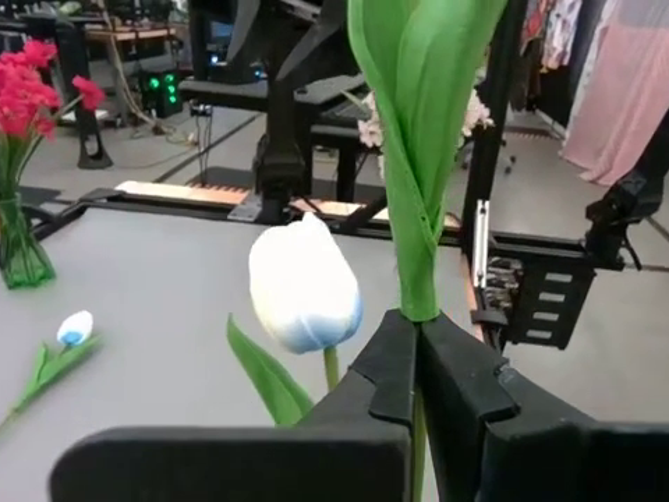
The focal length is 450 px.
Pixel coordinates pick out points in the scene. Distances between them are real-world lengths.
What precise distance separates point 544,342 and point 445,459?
36.12 inches

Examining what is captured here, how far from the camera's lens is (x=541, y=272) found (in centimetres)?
81.5

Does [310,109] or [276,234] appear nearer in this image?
[276,234]

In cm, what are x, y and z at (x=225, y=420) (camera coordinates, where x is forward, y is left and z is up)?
(47.0, 11.2, -17.4)

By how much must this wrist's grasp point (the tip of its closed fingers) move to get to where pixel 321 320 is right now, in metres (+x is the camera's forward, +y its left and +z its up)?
(0.036, 0.022, -0.002)

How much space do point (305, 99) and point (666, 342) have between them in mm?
2095

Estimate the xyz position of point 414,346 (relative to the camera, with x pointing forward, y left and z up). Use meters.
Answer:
(0.081, -0.015, -0.017)

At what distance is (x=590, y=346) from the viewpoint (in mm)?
2052

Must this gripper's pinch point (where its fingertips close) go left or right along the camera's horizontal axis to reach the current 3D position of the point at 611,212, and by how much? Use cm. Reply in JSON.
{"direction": "right", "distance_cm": 46.5}

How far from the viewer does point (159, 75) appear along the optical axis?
4760 millimetres

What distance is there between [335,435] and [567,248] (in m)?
0.916

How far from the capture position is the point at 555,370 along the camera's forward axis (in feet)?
6.215

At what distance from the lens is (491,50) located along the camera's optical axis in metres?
0.676

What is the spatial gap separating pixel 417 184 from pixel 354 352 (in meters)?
0.499

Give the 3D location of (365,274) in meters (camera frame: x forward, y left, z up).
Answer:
(0.737, -0.052, -0.038)

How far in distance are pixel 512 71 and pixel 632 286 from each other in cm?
245.0

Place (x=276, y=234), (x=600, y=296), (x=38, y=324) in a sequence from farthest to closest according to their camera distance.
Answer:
1. (x=600, y=296)
2. (x=38, y=324)
3. (x=276, y=234)

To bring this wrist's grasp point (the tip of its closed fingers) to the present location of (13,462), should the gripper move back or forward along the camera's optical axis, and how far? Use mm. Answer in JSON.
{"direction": "forward", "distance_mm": 316}

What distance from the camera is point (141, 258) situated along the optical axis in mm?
749

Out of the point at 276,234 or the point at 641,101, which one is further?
the point at 641,101

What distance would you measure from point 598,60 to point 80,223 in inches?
189.40

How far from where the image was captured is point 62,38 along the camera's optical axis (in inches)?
142.00

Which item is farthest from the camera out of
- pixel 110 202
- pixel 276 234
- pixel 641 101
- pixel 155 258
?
pixel 641 101

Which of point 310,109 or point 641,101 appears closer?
point 310,109

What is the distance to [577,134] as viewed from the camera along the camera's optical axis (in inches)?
176.53

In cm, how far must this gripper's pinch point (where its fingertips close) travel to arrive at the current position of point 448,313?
56.9

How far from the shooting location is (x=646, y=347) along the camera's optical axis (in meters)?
2.061
